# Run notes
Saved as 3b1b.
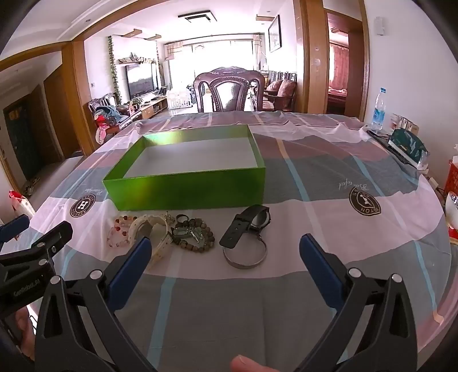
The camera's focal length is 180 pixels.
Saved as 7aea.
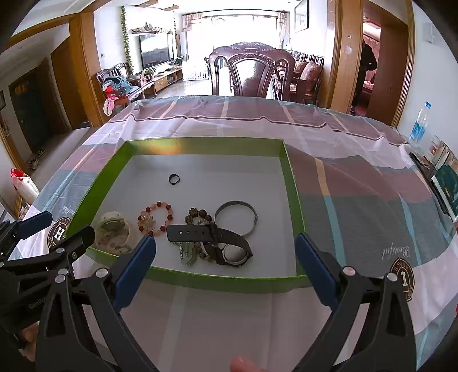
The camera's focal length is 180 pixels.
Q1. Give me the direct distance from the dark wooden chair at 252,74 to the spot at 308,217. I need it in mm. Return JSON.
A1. {"answer_mm": 829}

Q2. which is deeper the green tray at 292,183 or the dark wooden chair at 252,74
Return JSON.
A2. {"answer": "dark wooden chair"}

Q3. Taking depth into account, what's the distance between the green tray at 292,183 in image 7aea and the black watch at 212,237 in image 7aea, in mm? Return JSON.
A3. {"answer_mm": 115}

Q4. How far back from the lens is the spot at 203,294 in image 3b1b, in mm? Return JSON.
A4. {"answer_mm": 179}

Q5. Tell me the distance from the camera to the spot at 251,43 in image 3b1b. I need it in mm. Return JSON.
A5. {"answer_mm": 4309}

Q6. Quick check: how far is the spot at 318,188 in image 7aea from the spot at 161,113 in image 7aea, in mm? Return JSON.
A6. {"answer_mm": 534}

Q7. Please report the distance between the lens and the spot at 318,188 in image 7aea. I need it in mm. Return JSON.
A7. {"answer_mm": 283}

